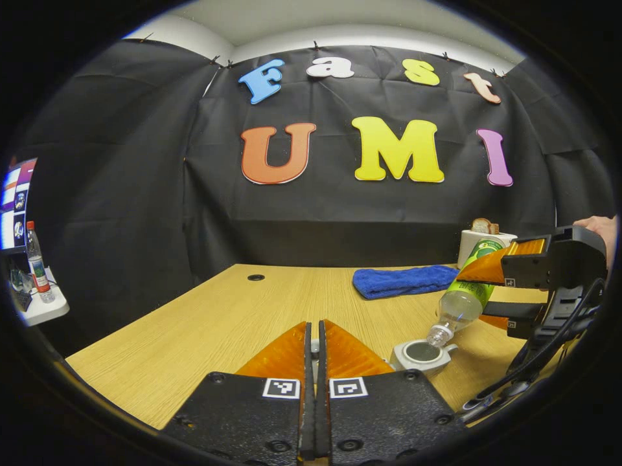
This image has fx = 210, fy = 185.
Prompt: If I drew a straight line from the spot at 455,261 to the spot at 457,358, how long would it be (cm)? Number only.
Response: 60.9

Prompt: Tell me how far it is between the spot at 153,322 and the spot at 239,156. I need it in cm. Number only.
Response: 73.6

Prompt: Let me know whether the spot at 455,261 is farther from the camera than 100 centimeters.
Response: no

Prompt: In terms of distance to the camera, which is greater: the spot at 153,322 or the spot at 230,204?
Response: spot at 230,204

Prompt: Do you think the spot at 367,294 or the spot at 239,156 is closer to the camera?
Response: spot at 367,294

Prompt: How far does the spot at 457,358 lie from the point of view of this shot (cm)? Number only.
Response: 19.0

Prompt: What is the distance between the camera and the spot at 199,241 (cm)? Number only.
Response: 80.6

